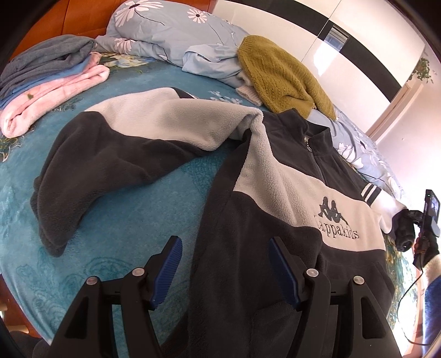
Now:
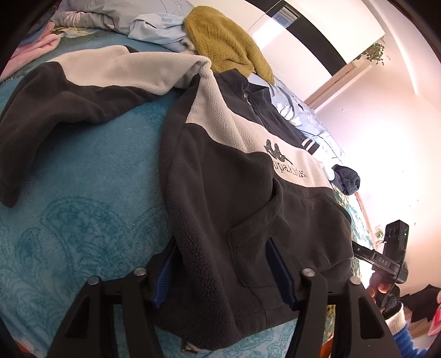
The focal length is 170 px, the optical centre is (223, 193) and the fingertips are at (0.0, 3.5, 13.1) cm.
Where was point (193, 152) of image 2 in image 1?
[233, 230]
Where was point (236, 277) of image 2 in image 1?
[247, 351]
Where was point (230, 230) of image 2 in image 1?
[256, 311]
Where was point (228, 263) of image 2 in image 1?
[244, 339]
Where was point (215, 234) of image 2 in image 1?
[240, 313]
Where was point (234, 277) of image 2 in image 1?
[245, 351]
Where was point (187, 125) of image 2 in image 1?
[232, 195]
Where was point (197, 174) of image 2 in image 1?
[232, 258]
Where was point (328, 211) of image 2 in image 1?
[373, 281]
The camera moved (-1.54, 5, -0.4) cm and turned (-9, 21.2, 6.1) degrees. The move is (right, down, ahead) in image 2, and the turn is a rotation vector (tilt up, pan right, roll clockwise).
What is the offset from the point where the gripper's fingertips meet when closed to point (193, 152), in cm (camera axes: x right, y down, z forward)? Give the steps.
In image 1: (233, 230)
Lens distortion: small
With the camera's turn undone = (233, 230) rotated by (9, -21.2, -6.1) degrees = (171, 206)
Disparity in y = 206 - 152 = 54 px
Pixels from centre = 206 - 193 = 13 px
Depth = (focal length * move down - pixels from centre * move ahead) / disparity = (170 * 5 - 13 * (-0.4)) / 54 = (850 - (-5.2)) / 54 = 855.2 / 54 = 15.8 cm
Right of the camera = (x - centre x) * depth / focal length = (193 - 223) * 15.8 / 170 = -2.8 cm
Down from the camera = (y - centre y) * depth / focal length = (152 - 193) * 15.8 / 170 = -3.8 cm
Offset = (right, down, depth) - fingertips = (-2.8, -3.8, 15.8) - (0.0, 3.5, 13.1) = (-2.8, -7.3, 2.7) cm
If I closed now, would that point be between the fingertips? no
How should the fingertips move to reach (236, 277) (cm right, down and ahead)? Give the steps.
In image 1: (247, 351)
Lens distortion: too large to triangulate
Depth ≈ 12.6 cm
Right of the camera ≈ 1.1 cm
Down from the camera ≈ 6.9 cm
Offset = (right, down, depth) - fingertips = (1.1, 6.9, 12.6) - (0.0, 3.5, 13.1) = (1.1, 3.4, -0.5) cm
If I closed now, would that point be between the fingertips? no
